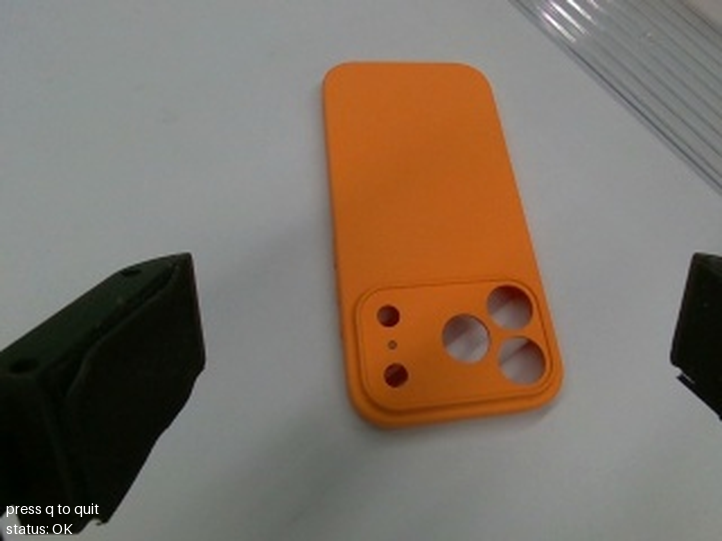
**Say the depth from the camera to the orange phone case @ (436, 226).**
7 inches

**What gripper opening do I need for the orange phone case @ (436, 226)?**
3 inches

